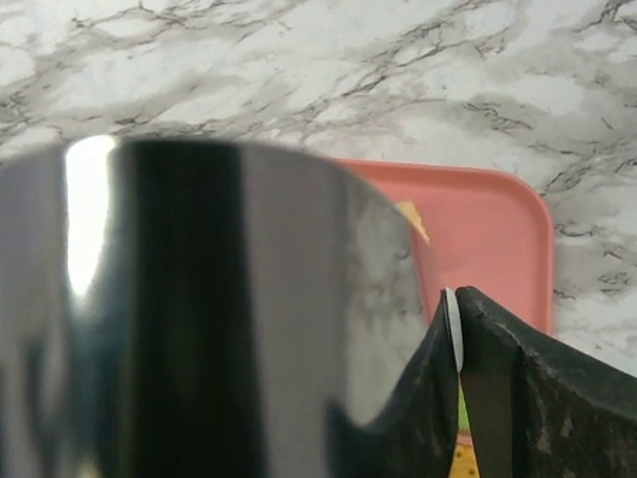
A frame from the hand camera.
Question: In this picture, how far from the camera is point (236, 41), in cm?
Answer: approximately 38.7 cm

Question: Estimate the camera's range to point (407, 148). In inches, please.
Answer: approximately 12.7 in

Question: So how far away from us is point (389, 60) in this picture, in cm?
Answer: approximately 35.5 cm

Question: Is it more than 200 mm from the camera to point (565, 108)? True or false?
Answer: true

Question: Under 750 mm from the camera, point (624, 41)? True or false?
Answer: true

